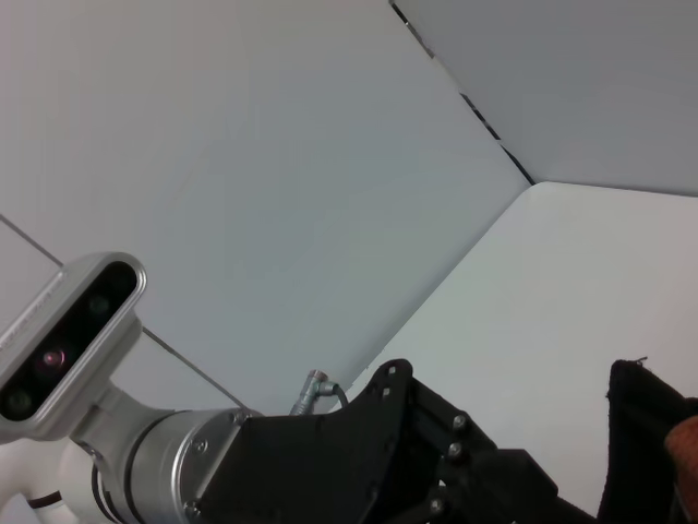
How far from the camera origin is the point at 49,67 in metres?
0.571

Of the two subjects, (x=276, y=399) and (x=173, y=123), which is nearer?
(x=173, y=123)

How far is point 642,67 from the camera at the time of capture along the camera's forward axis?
0.505m

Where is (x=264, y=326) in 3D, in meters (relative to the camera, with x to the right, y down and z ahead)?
(-0.097, 0.067, 0.698)

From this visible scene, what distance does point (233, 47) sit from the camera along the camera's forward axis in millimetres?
625

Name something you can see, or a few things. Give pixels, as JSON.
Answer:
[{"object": "bag", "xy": [644, 438]}]

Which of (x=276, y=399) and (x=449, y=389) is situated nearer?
(x=449, y=389)

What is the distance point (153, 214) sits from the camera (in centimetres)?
63.1

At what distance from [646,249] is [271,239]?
0.354m

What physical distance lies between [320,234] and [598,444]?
354mm

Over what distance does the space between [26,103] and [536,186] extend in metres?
0.541

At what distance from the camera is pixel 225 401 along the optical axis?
700 millimetres

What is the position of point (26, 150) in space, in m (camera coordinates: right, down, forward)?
(-0.286, -0.098, 0.579)

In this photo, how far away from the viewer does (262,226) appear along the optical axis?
67.4 centimetres

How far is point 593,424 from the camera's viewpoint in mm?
471

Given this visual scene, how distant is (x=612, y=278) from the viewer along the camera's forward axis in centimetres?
56.6

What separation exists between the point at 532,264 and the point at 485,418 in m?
0.187

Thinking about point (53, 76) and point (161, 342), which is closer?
point (53, 76)
